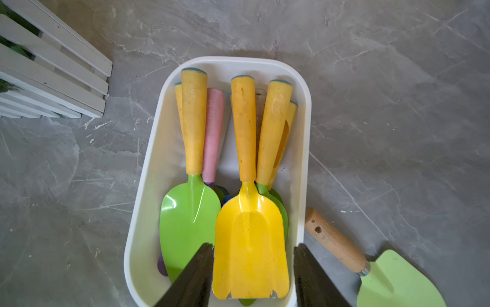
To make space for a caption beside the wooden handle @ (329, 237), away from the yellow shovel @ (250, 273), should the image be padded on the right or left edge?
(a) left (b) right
(b) right
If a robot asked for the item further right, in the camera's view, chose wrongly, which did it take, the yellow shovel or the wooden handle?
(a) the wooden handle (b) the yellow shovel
(b) the yellow shovel
